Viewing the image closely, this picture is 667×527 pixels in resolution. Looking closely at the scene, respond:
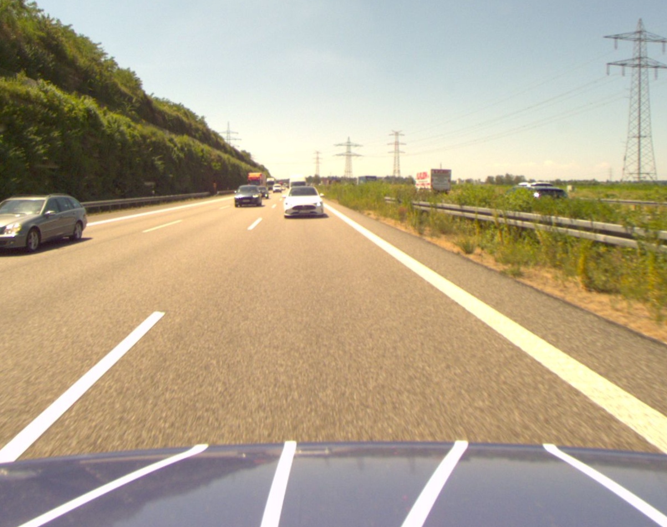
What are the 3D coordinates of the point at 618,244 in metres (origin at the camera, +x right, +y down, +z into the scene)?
(4.27, -0.35, 8.10)

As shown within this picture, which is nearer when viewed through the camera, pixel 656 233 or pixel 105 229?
pixel 656 233

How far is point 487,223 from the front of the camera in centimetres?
1316

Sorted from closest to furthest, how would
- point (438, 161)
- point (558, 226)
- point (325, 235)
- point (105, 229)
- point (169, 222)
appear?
point (558, 226)
point (325, 235)
point (105, 229)
point (169, 222)
point (438, 161)

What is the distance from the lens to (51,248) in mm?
13429

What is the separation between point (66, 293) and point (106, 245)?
7070mm

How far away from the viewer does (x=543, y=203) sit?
10.3 m

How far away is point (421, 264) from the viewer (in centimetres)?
1011

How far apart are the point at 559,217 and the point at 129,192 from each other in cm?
4234

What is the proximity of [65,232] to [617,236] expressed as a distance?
13314 mm

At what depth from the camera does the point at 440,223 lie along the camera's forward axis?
1528cm

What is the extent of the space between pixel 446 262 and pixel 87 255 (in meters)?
8.60

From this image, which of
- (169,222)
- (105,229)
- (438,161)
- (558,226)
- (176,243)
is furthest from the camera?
(438,161)

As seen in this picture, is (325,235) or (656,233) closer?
(656,233)

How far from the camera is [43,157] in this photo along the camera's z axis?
30.1 metres

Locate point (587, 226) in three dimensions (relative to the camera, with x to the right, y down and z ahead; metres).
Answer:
(4.32, -0.69, 9.11)

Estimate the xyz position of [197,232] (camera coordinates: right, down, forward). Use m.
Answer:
(-4.92, -1.14, 17.73)

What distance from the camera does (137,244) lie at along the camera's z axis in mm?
14359

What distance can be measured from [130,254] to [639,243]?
10569 mm

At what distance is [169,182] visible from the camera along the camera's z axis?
58449 mm

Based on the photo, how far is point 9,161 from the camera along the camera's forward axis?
25.5 m

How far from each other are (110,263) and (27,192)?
21180mm
